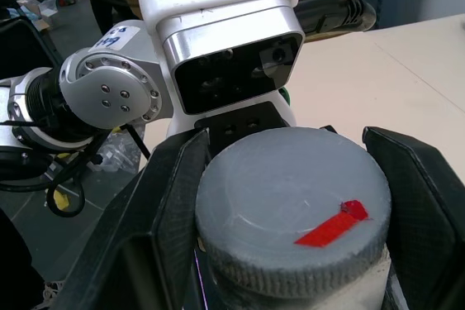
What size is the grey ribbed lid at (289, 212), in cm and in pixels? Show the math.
Physical size ≈ 4.3 cm
Opposite edges: (196, 212), (389, 212)
Size in the image = 389 - 196 = 193 px
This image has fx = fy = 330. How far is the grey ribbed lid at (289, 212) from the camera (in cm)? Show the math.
Depth = focal length · physical size / size in the image = 330 · 4.3 / 193 = 7.4 cm
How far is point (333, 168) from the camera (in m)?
0.082
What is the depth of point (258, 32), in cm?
9.5
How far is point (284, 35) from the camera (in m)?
0.097
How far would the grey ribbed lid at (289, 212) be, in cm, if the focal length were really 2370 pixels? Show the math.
Depth = focal length · physical size / size in the image = 2370 · 4.3 / 193 = 52.8 cm
